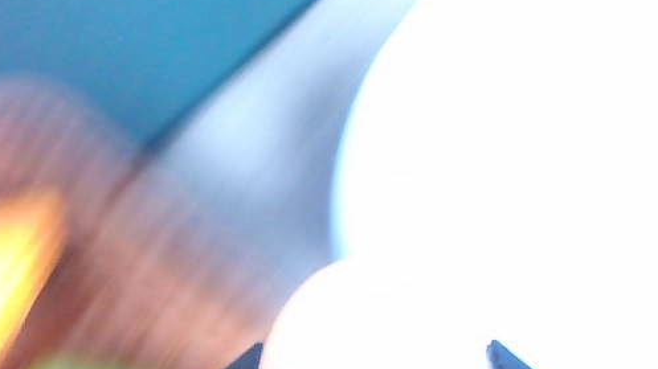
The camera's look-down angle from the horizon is 69°.
